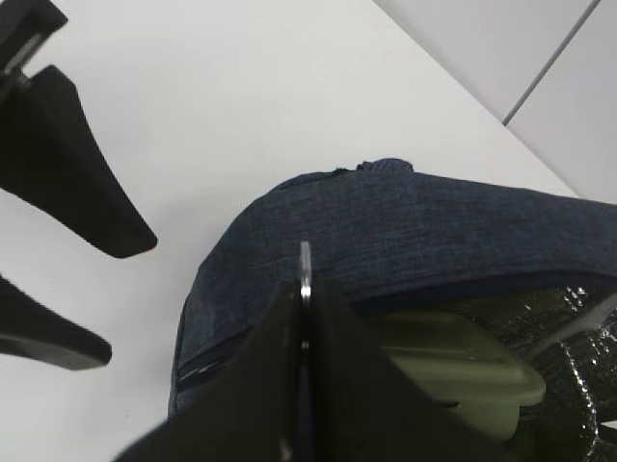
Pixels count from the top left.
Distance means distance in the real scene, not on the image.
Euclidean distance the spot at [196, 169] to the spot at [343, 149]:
14.6 cm
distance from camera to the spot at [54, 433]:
28.7 cm
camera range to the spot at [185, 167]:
41.4 cm
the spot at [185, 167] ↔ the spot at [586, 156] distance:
40.4 cm
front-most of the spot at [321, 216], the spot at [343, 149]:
the spot at [321, 216]
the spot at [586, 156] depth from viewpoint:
49.5 cm
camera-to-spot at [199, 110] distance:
46.0 cm
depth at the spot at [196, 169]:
41.5 cm
